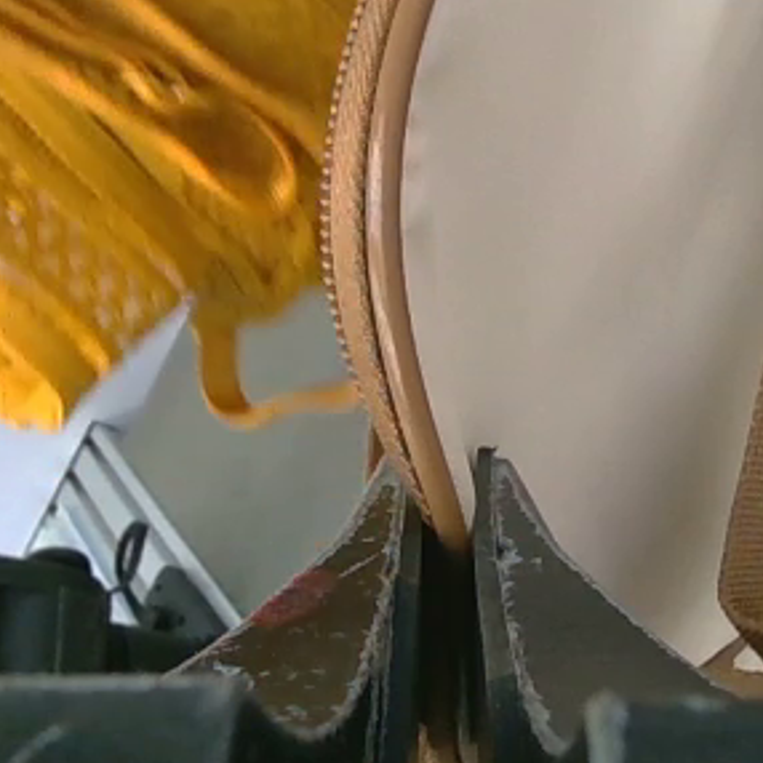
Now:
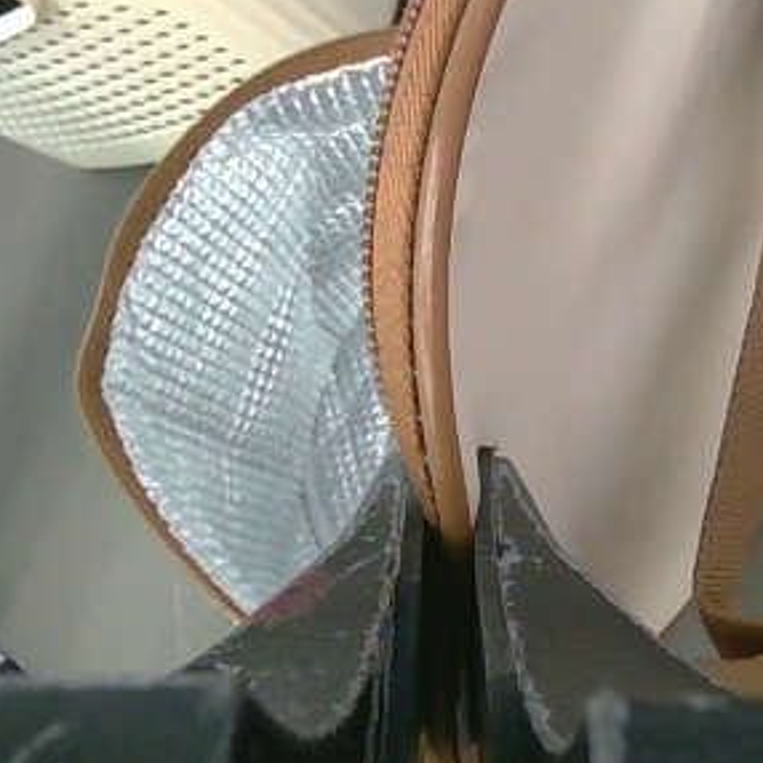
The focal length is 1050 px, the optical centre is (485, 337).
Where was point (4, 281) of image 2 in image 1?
[301, 330]
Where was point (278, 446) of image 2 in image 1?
hidden
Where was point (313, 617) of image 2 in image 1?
on the gripper
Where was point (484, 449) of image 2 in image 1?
moved
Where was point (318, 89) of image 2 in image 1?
hidden
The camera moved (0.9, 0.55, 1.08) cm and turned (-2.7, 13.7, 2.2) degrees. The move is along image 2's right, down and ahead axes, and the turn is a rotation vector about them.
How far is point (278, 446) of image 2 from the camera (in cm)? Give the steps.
Same point in image 1: hidden, so can't triangulate
Estimated depth: about 24.2 cm
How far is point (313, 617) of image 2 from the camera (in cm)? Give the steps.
Same point in image 1: it moves with the camera, so can't triangulate
Estimated depth: about 8.9 cm
